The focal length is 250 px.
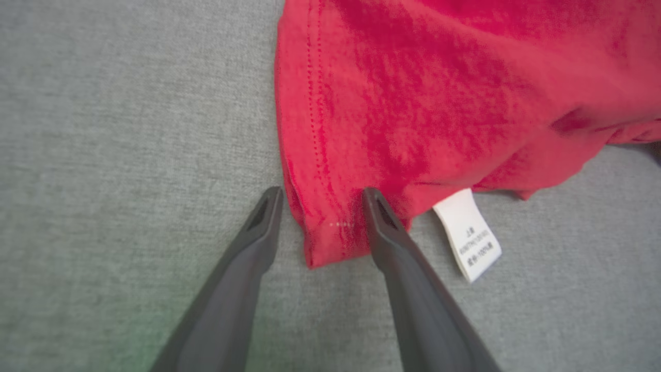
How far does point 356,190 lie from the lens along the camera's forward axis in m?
0.10

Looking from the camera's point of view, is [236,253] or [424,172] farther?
[424,172]

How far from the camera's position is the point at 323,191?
3.91 inches

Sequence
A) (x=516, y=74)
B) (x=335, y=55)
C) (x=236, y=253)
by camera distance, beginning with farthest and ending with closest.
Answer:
(x=335, y=55) > (x=516, y=74) > (x=236, y=253)

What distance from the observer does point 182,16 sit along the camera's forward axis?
0.11 meters

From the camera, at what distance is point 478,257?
0.330 feet

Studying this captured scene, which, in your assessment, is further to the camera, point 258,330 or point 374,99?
point 374,99

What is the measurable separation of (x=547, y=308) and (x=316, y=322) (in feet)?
0.36

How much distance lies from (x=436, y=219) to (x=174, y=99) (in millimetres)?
119

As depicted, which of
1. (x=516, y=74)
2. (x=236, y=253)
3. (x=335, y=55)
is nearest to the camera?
(x=236, y=253)

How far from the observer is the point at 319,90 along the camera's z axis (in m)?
0.11

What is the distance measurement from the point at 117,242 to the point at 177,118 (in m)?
0.05

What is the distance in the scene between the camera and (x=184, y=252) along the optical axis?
0.08m

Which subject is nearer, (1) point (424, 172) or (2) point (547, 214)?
(1) point (424, 172)

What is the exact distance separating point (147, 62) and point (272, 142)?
0.203 ft

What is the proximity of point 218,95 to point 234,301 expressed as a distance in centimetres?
8.0

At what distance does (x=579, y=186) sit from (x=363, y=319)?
149mm

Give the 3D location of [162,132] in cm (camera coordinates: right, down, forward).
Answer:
(-6.3, -1.7, 9.4)

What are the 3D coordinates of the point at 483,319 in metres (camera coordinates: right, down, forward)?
(0.065, 0.060, 0.104)

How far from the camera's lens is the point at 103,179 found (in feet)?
0.28

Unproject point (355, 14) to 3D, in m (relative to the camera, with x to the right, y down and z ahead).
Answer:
(0.012, -0.075, 0.114)

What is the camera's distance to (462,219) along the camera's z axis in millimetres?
103

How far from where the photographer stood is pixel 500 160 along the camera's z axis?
97 millimetres
